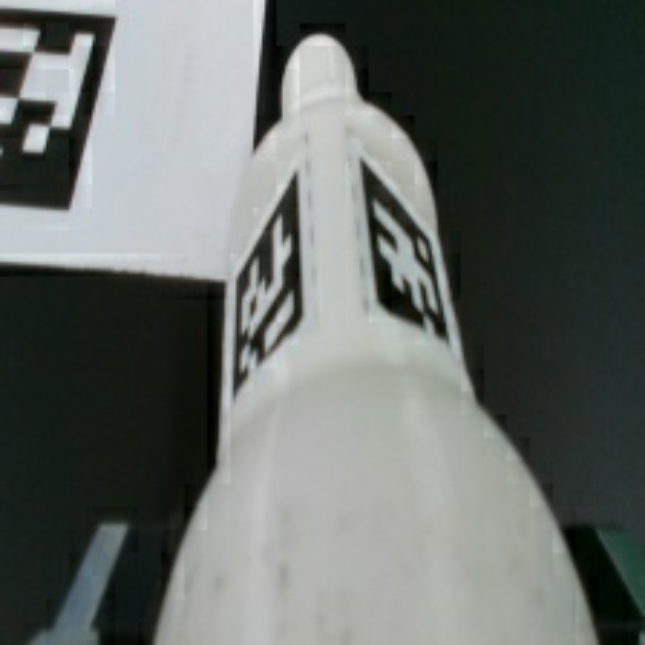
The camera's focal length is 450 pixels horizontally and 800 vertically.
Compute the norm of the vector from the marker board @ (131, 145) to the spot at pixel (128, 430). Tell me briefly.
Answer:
I'd say 56 mm.
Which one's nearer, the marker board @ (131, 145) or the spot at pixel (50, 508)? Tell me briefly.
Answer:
Should be the spot at pixel (50, 508).
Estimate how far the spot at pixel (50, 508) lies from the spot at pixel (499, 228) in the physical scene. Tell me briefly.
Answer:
It's about 131 mm.
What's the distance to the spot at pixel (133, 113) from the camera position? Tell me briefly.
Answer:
Around 149 mm.
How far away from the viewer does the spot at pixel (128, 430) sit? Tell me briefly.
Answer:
Depth: 116 mm.
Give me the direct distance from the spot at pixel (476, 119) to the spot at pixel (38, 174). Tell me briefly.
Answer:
Around 141 mm.
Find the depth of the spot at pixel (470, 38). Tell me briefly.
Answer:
The spot at pixel (470, 38) sits about 169 mm away.
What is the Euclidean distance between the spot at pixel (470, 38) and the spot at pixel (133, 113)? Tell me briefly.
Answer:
Just about 120 mm.
